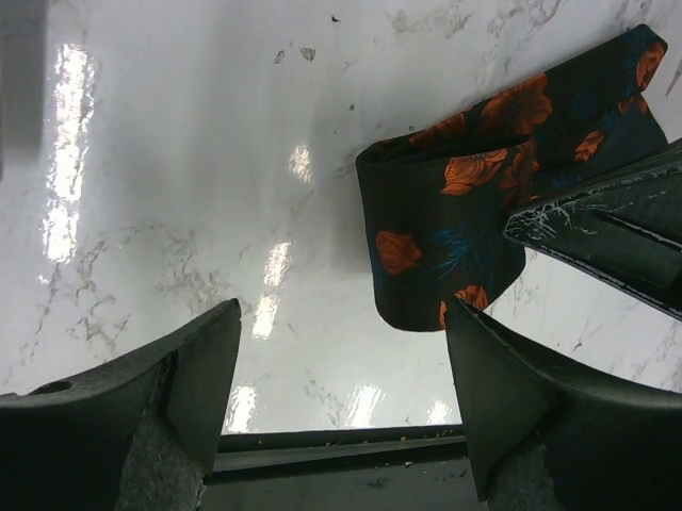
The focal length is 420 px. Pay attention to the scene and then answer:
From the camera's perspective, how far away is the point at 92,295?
163 millimetres

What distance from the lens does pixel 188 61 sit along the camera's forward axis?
0.482 feet

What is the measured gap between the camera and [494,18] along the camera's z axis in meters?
0.185

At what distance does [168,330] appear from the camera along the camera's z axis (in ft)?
0.592

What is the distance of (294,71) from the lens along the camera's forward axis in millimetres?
162

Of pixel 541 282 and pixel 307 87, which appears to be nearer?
pixel 307 87

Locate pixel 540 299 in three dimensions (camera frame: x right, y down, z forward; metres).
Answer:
(0.124, 0.027, 0.266)

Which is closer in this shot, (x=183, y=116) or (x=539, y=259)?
(x=183, y=116)

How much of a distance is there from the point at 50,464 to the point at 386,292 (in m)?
0.128

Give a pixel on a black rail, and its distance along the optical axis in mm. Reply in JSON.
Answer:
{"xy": [341, 452], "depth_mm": 251}

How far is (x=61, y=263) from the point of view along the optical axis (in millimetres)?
155

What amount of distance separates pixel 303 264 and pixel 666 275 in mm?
147

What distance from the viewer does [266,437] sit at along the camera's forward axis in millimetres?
224

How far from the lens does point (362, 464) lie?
0.849 feet

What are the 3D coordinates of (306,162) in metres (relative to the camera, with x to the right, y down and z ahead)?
(-0.017, -0.040, 0.177)

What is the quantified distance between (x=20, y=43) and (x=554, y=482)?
182mm

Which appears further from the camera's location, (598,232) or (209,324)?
(598,232)

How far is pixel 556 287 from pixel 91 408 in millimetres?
269
